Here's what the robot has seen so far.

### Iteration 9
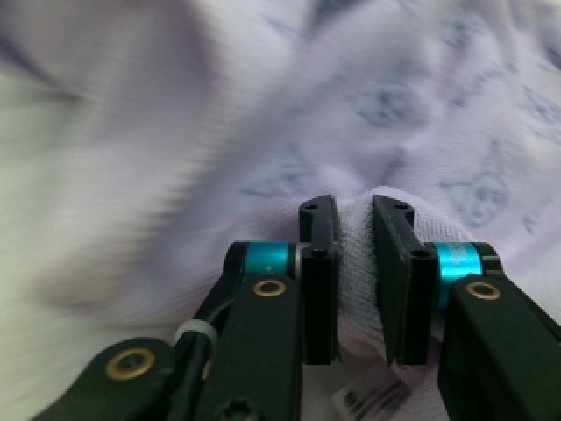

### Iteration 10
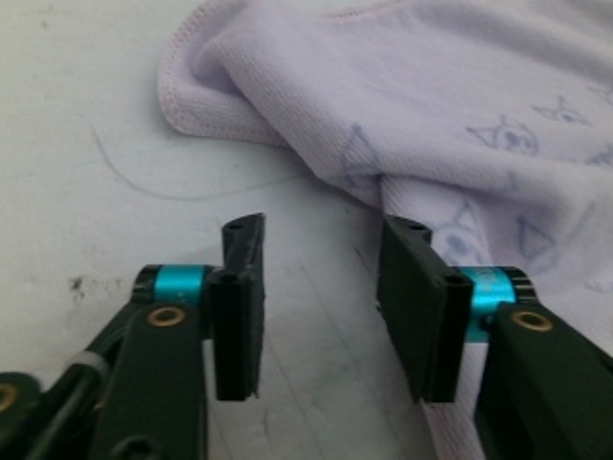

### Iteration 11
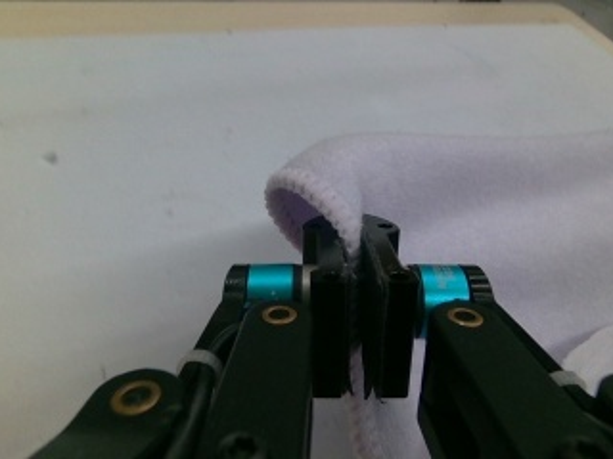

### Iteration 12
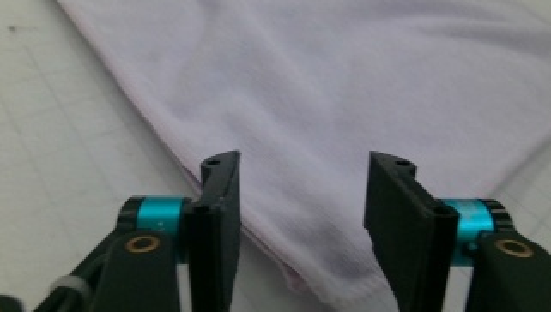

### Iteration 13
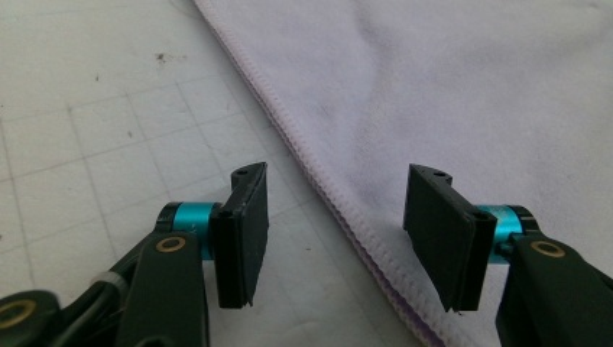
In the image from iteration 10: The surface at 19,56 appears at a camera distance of 14.0 centimetres.
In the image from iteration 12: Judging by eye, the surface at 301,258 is 13.7 centimetres from the camera.
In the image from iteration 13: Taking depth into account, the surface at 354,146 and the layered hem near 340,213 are 2.7 centimetres apart.
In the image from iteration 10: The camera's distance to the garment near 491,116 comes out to 18.7 centimetres.
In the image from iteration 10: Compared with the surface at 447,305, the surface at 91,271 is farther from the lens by 3.5 centimetres.
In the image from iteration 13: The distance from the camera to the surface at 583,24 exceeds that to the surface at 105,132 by 12.6 centimetres.
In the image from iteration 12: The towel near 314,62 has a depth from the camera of 22.9 centimetres.
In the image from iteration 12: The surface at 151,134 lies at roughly 16.6 centimetres from the camera.
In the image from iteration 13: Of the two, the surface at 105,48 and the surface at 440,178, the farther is the surface at 105,48.
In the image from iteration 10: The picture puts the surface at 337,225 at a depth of 13.9 centimetres.
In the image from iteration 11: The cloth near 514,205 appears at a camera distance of 18.7 centimetres.
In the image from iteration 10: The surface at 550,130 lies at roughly 19.3 centimetres from the camera.
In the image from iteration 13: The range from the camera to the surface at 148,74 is 13.2 centimetres.
